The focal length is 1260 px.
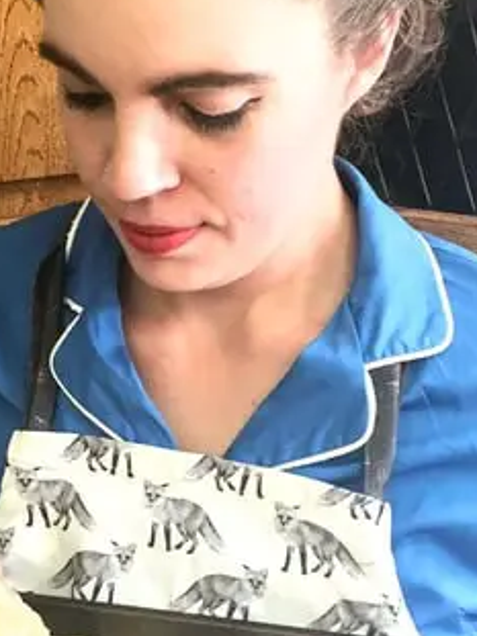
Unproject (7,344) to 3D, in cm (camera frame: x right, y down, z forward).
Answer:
(-18, 2, 96)

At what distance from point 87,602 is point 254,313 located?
0.25m

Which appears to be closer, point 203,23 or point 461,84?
point 203,23

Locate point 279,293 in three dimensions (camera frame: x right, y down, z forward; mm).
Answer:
(31, -18, 957)

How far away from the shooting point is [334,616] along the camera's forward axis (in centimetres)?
84

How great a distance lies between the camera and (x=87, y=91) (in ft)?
2.62

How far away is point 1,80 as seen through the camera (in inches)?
50.1

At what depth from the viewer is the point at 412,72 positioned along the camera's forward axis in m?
1.08

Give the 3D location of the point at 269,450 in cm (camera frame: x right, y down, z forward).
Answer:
(2, 9, 88)

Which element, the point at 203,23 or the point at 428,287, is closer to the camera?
the point at 203,23

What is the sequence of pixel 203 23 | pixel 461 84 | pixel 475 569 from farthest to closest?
pixel 461 84, pixel 475 569, pixel 203 23

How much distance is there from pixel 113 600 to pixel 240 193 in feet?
0.96

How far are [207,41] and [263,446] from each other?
285 millimetres

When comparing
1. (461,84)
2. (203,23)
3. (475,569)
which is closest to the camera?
(203,23)

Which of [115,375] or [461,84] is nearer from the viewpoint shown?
[115,375]

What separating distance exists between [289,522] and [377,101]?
0.37 m

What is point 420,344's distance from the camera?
0.90 m

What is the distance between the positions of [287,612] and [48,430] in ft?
0.72

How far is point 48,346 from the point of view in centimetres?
94

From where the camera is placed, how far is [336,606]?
2.76 ft

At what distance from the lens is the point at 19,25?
126 centimetres

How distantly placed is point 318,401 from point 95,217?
24cm

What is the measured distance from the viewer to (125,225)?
85 cm
